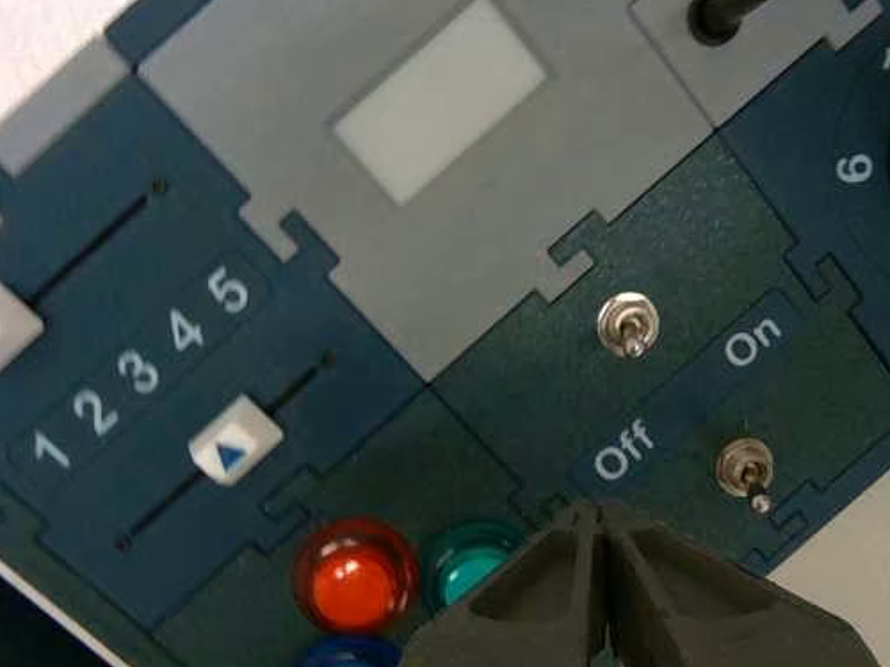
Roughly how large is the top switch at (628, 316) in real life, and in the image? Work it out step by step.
Real size ≈ 1.7 cm
Endpoints: (628, 292), (628, 356)
Size in the image = 356 - 292 = 64 px
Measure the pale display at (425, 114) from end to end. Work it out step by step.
Real size ≈ 4.9 cm
Endpoints: (365, 167), (516, 35)
Size in the image = sqrt((516 - 365)^2 + (167 - 35)^2) = 201 px
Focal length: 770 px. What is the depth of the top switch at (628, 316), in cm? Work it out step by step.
Depth = focal length * real size / size in the image = 770 * 1.7 / 64 = 20.5 cm
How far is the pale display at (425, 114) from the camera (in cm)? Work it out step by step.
Depth = focal length * real size / size in the image = 770 * 4.9 / 201 = 18.8 cm
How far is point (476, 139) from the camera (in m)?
0.190
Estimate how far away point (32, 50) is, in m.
0.237
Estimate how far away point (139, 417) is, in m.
0.189
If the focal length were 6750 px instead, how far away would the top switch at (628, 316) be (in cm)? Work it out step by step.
Depth = focal length * real size / size in the image = 6750 * 1.7 / 64 = 179.3 cm
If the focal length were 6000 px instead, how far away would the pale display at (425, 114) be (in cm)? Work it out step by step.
Depth = focal length * real size / size in the image = 6000 * 4.9 / 201 = 146.3 cm
